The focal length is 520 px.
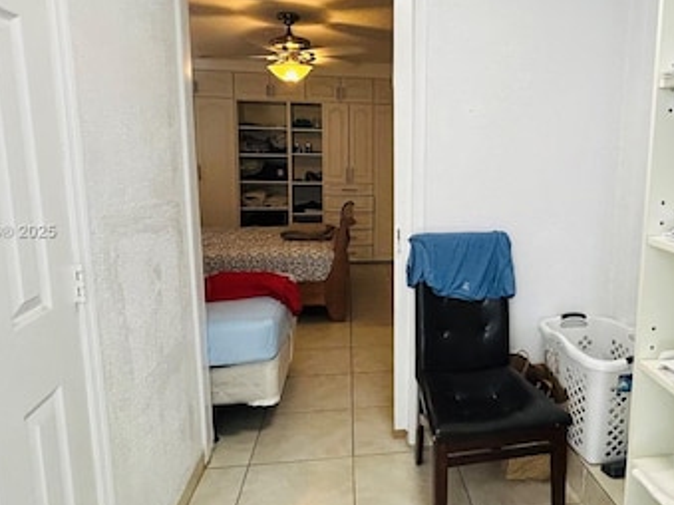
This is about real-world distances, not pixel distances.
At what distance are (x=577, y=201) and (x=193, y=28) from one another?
3648mm

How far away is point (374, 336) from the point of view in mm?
3924

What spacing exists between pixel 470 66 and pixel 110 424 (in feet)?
5.83

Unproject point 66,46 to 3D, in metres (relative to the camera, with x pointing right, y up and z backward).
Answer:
(-0.60, 0.48, -1.32)

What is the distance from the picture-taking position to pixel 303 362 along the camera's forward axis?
352 cm

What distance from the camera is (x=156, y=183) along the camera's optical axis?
6.22ft

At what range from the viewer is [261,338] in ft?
8.44

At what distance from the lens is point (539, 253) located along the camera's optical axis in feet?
7.30

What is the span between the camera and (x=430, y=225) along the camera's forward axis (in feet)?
7.27

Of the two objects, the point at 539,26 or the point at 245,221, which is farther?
the point at 245,221

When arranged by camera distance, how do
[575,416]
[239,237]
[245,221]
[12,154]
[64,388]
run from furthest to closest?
[245,221] > [239,237] > [575,416] > [64,388] > [12,154]

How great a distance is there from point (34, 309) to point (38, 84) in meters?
0.48

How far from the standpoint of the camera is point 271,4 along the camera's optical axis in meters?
3.77

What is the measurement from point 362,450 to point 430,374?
1.99 feet

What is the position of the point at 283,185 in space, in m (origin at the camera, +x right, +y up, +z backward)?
(-0.57, 0.84, -6.62)

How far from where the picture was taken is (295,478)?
231cm

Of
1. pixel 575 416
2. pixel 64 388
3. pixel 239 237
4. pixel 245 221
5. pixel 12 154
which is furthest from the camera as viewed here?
pixel 245 221

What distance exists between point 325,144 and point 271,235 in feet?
6.27

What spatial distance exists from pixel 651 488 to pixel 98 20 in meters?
1.83

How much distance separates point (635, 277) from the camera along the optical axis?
6.55 ft

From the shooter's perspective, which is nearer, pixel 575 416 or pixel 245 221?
pixel 575 416

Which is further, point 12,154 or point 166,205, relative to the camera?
point 166,205

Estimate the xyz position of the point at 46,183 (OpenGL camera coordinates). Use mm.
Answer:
(-604, 155, -1265)
